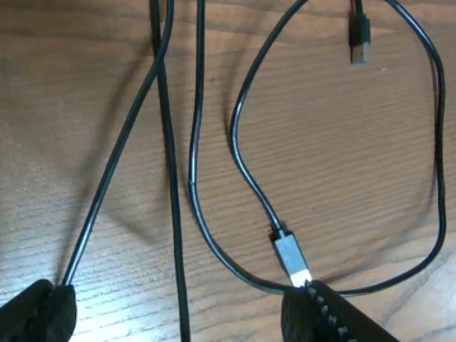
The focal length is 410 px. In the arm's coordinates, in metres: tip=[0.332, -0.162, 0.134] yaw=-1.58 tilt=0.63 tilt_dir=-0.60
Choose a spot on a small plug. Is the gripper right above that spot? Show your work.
Small plug: at (360, 23)
Going straight down, the gripper lands at: (81, 233)
Gap right in the picture ≈ 0.192 m
Gap up in the picture ≈ 0.144 m
Picture right, in the arm's axes = (cos(yaw), sin(yaw)) = (cos(-1.58), sin(-1.58)) = (-0.009, -1.000)
Picture up, in the arm's axes = (-sin(yaw), cos(yaw)) = (1.000, -0.009)
Move = gap right * picture right + gap up * picture up = 0.192 * (-0.009, -1.000) + 0.144 * (1.000, -0.009) = (0.142, -0.193) m
New position = tip + move = (0.332, -0.162) + (0.142, -0.193) = (0.474, -0.355) m
Distance to move = sqrt(0.142^2 + (-0.193)^2) = 0.240 m
Lined up (within 0.02 m)? 0.240 >= 0.02, so no
